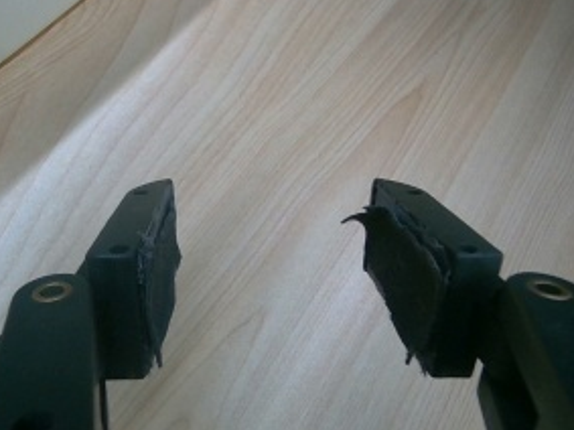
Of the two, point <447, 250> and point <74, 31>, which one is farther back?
Point <74, 31>.
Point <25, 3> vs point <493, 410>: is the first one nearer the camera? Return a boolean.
False
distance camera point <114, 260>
About 0.074 m.
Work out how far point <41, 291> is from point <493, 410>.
About 0.077 m.
